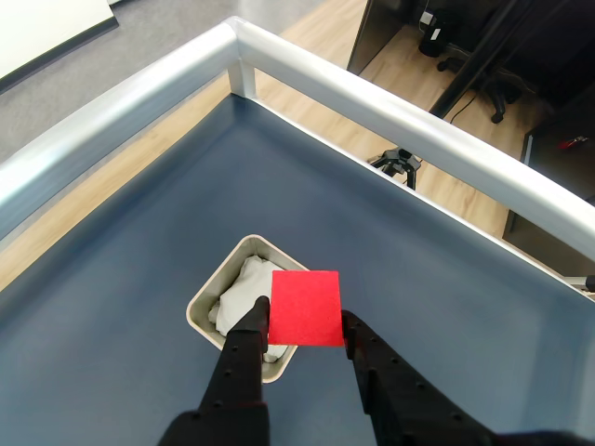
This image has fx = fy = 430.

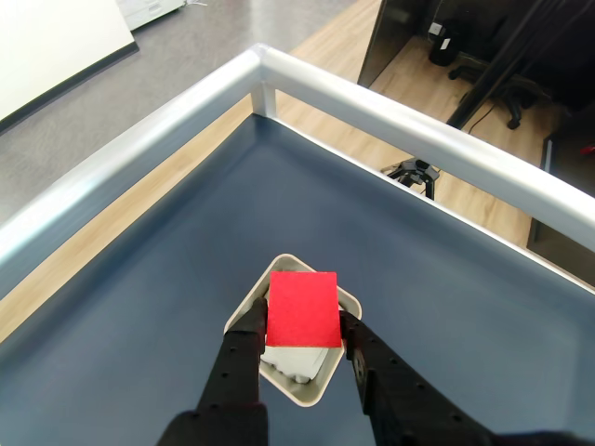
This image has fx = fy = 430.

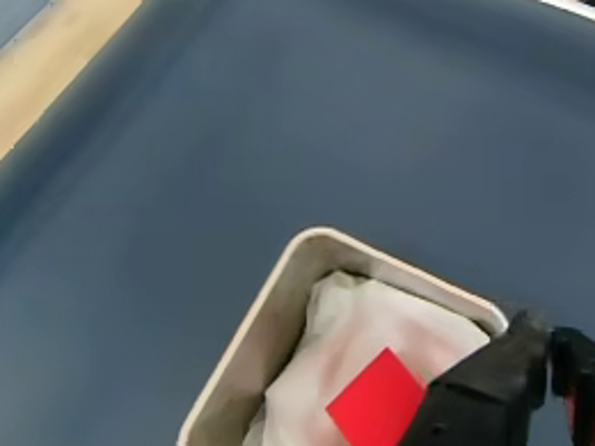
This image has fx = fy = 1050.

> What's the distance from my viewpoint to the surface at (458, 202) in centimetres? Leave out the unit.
27.8
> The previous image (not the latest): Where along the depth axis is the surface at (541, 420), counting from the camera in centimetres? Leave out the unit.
22.9
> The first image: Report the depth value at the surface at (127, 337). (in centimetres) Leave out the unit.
26.4
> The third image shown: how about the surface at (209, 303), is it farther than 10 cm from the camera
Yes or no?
yes
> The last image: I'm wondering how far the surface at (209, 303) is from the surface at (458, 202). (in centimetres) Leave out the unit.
7.2
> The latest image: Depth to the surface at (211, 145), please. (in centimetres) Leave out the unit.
29.7
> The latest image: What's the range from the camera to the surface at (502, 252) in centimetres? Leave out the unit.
26.9
